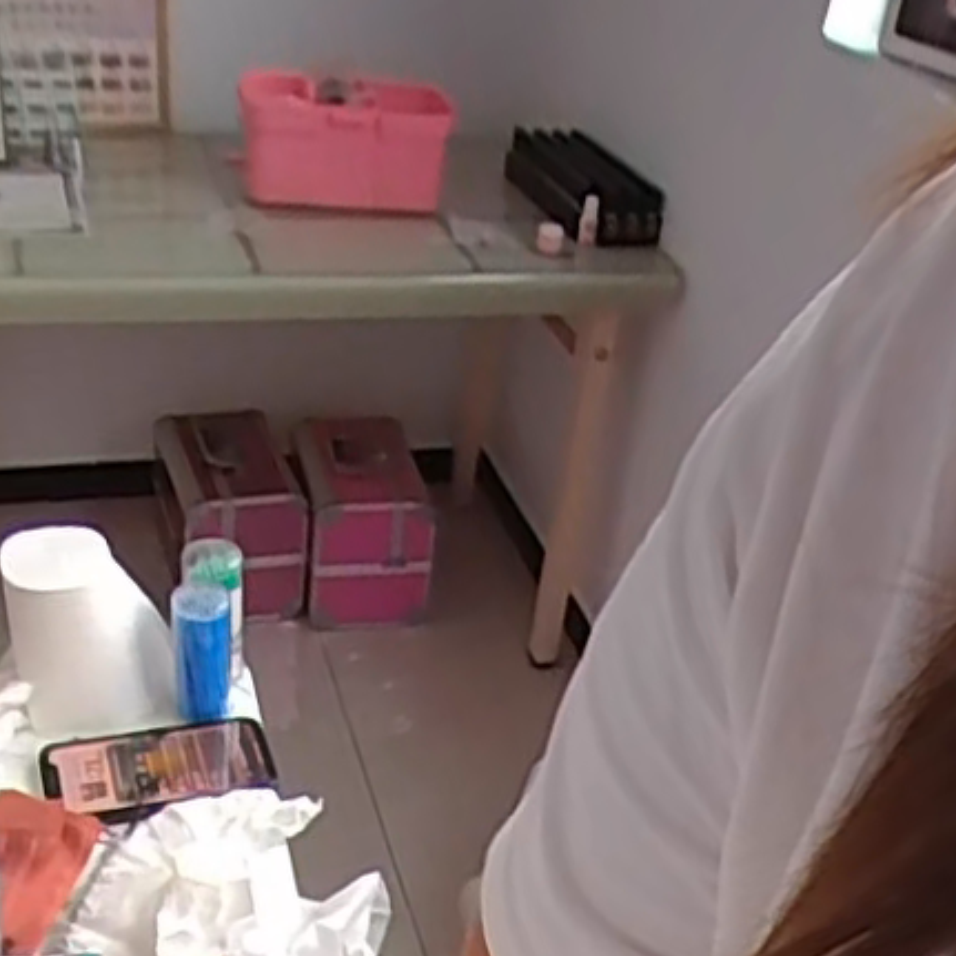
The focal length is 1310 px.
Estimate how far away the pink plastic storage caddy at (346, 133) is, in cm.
182.8
